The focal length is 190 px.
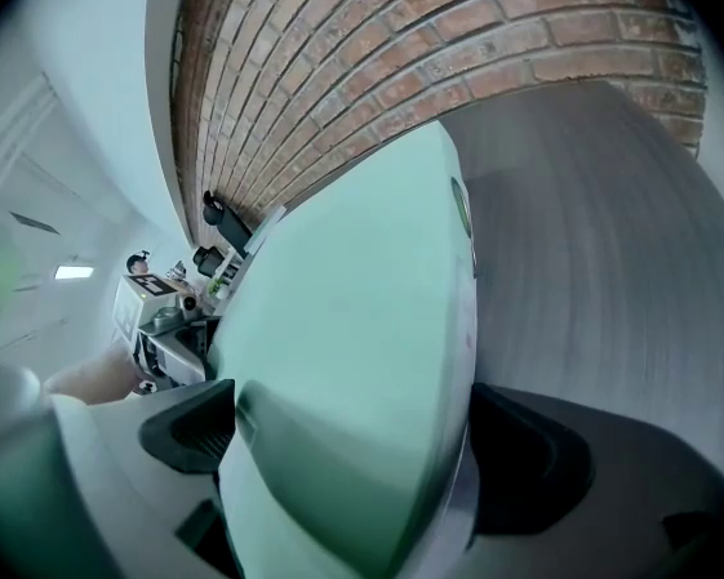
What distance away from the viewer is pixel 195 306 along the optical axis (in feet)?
0.683

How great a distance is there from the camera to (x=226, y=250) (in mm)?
2498

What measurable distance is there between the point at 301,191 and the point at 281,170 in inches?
4.45

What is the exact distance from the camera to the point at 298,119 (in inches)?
16.92

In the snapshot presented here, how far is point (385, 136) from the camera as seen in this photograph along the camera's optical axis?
0.409 m

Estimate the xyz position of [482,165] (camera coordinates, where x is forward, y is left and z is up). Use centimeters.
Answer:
(17.6, -13.2, 13.5)

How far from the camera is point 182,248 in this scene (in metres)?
2.853

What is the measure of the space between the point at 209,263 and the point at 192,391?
319.6 cm

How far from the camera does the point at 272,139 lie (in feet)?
1.713

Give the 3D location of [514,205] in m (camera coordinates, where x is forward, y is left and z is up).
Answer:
(0.130, -0.123, 0.068)

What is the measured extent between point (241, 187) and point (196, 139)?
0.332 meters

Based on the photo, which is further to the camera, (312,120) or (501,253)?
(312,120)

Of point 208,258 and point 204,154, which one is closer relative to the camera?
point 204,154

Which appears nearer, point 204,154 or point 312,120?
point 312,120

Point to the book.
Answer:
[363, 292]

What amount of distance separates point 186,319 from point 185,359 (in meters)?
0.104

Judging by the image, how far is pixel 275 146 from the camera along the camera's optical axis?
54.6 centimetres

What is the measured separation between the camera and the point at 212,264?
7.878 feet
